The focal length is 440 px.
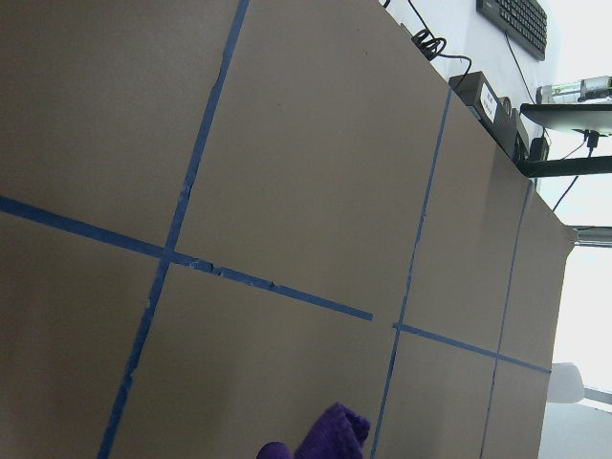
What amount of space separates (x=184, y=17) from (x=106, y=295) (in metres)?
0.247

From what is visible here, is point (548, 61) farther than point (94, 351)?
Yes

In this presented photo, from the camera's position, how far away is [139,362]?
375mm

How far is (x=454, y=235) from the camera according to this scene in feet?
2.544

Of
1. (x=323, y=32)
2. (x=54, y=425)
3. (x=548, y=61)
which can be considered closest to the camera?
(x=54, y=425)

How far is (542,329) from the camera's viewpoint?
1.149m

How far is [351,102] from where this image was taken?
0.558 m

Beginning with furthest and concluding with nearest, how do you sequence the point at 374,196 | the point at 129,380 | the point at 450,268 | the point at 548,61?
1. the point at 548,61
2. the point at 450,268
3. the point at 374,196
4. the point at 129,380

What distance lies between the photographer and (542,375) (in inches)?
45.93

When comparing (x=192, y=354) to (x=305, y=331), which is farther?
(x=305, y=331)

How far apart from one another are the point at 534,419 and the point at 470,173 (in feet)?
2.403

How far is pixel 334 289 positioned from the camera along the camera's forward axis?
1.811 ft

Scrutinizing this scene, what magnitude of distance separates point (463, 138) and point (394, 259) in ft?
0.936

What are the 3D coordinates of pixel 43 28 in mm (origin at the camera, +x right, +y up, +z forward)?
(-186, 144, 313)

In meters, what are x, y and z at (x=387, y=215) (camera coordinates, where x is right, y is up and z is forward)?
(0.115, 0.023, 0.627)

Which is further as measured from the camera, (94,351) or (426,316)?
(426,316)

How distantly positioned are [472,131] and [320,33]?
1.344 feet

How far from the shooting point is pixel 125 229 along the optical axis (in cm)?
36.2

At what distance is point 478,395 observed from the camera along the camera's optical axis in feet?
2.890

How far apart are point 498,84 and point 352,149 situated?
2.444 ft

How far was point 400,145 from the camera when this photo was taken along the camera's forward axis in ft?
2.102

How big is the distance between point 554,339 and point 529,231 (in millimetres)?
389

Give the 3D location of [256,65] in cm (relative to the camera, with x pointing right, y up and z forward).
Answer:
(-5.0, 16.8, 45.0)
